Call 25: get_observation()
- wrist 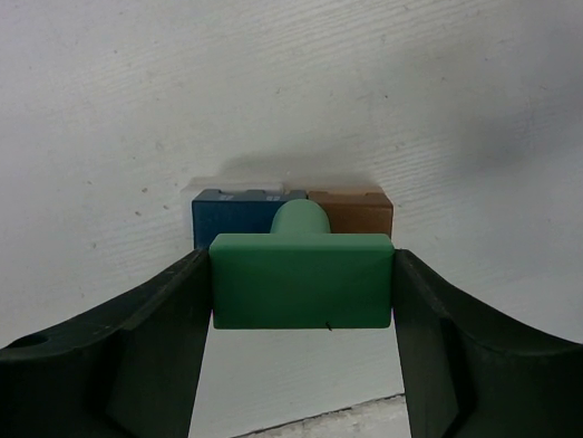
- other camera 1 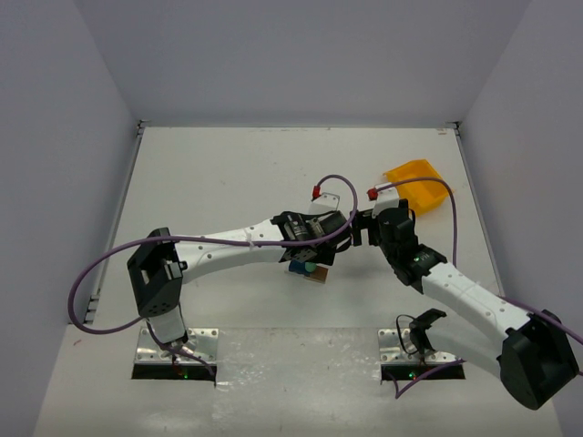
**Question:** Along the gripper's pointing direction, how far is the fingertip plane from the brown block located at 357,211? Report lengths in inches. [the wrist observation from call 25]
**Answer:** 2.8 inches

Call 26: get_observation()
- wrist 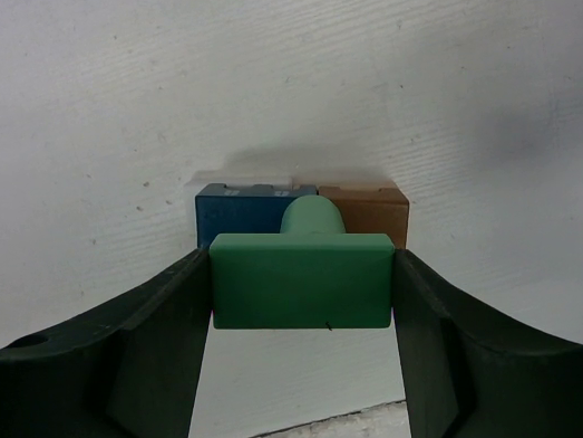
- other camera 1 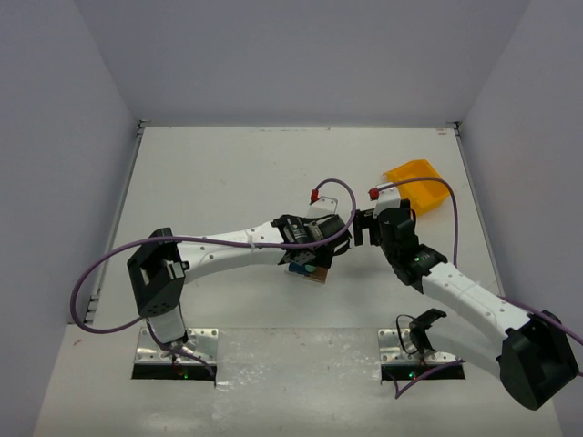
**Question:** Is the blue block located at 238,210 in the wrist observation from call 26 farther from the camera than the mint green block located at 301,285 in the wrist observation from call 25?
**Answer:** yes

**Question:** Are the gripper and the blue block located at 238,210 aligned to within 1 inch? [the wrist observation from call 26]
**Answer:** no

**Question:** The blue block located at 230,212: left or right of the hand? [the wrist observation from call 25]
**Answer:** left

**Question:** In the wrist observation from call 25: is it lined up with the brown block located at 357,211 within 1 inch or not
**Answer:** no

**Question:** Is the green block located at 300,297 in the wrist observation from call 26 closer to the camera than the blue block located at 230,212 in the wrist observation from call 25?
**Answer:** yes

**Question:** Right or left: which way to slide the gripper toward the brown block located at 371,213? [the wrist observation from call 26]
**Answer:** right

